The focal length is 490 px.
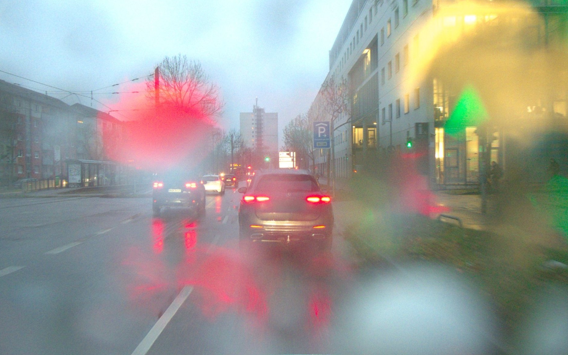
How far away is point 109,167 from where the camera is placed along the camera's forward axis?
5627 cm

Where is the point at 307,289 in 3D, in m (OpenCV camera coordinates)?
(0.41, 1.86, 8.61)

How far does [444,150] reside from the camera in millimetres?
31875

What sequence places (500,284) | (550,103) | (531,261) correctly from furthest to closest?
1. (550,103)
2. (531,261)
3. (500,284)

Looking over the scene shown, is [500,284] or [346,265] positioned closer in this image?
[500,284]

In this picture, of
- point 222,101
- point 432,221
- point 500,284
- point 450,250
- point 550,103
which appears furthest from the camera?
point 222,101

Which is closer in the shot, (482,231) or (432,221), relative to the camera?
(482,231)

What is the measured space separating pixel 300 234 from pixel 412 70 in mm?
29095

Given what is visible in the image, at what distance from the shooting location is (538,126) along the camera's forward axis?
3188 cm

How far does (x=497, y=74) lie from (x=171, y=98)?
38.1 metres

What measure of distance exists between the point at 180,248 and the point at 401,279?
1281 cm

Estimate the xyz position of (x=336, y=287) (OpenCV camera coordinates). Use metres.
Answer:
(0.92, 1.85, 8.69)

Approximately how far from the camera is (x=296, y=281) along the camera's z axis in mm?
8705

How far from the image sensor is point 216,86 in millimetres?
46203

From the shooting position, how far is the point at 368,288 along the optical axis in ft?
28.1

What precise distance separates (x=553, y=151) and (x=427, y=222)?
23.8m

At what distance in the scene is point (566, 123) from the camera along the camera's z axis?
3174 centimetres

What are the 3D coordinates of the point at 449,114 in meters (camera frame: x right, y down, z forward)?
(10.83, -3.92, 32.21)

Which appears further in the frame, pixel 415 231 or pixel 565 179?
pixel 565 179

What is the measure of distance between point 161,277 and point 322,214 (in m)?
2.99

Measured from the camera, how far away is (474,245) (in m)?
8.49

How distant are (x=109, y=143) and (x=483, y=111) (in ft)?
162

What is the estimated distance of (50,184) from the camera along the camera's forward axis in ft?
144
